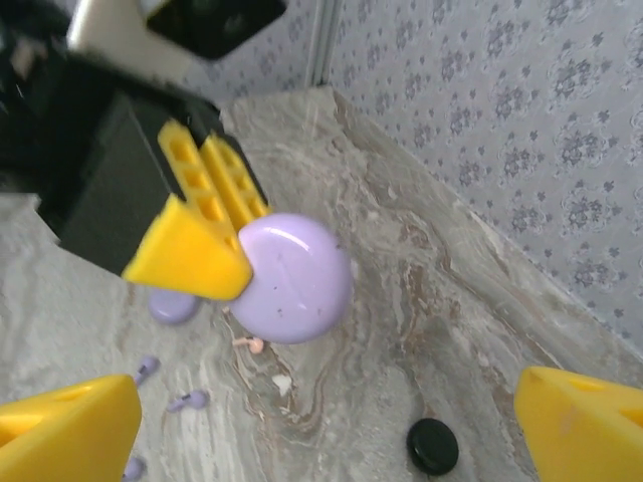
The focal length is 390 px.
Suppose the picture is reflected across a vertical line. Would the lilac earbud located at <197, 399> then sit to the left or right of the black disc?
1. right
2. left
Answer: 1
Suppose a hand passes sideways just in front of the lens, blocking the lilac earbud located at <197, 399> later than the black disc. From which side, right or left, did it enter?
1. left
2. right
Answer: 2
